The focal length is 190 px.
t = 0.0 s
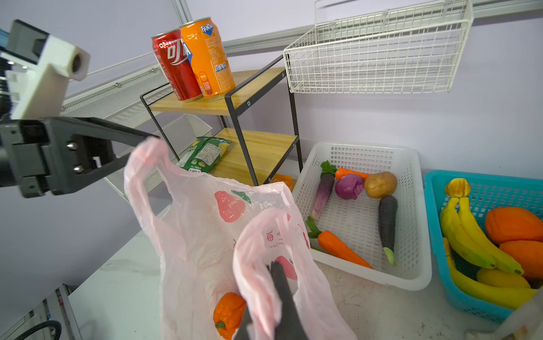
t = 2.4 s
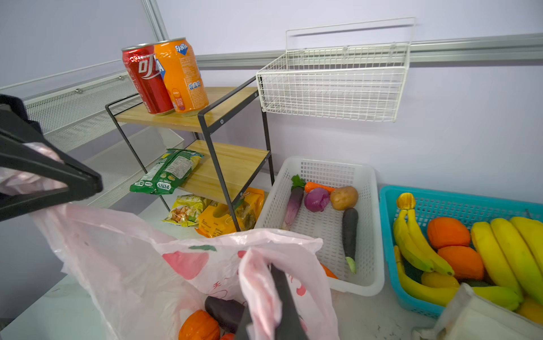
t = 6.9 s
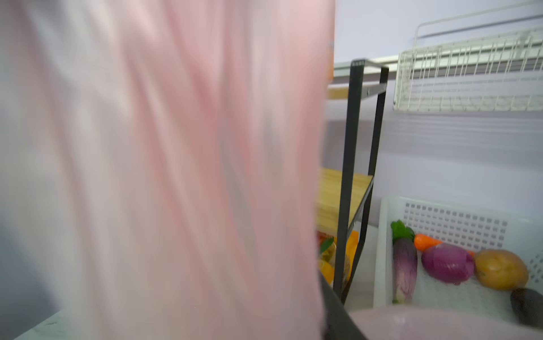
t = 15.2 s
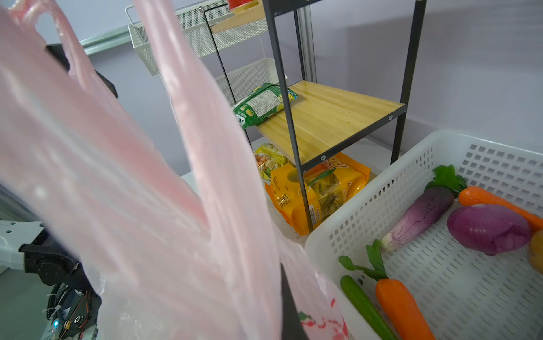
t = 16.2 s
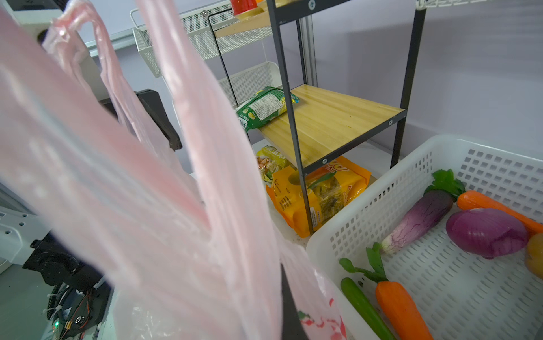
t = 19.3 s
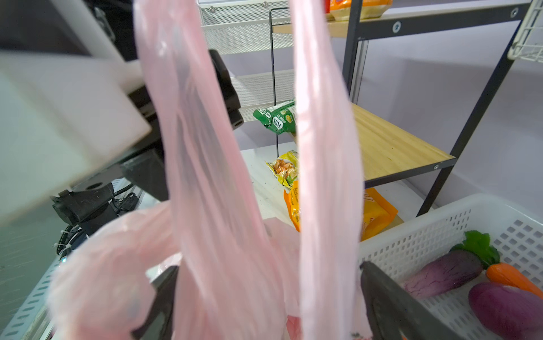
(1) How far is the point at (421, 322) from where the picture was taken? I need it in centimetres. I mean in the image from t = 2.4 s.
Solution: 35.8 cm.
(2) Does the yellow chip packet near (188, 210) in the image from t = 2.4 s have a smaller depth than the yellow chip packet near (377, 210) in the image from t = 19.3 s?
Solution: No.
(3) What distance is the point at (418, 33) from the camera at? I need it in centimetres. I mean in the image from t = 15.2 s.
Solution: 24.4 cm.
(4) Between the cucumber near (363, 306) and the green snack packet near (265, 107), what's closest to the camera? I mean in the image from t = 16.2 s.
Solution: The cucumber.
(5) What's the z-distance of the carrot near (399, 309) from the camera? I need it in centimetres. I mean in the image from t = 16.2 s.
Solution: 23.1 cm.
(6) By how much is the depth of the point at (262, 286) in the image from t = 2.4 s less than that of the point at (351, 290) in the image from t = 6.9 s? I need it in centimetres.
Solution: 29.2 cm.
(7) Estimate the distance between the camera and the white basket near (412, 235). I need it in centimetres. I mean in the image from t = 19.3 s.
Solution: 28.2 cm.
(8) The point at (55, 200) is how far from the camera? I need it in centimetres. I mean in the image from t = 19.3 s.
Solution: 35.0 cm.
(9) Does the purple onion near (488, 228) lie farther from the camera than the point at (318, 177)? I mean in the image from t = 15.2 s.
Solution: No.
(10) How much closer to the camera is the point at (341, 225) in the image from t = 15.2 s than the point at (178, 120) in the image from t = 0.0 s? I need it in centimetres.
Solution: 43.0 cm.
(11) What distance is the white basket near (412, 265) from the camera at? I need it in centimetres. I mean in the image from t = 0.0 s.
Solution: 33.0 cm.
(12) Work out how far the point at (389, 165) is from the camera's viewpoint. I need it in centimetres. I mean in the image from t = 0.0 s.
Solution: 53.1 cm.
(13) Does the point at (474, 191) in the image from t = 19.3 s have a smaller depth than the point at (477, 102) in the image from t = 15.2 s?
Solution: No.
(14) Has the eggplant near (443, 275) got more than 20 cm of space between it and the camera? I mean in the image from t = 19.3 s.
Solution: Yes.
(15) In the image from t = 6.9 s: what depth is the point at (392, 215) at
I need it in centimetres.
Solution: 45.4 cm.
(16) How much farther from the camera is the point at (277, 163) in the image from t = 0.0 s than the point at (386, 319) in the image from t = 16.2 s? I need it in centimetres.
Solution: 21.3 cm.
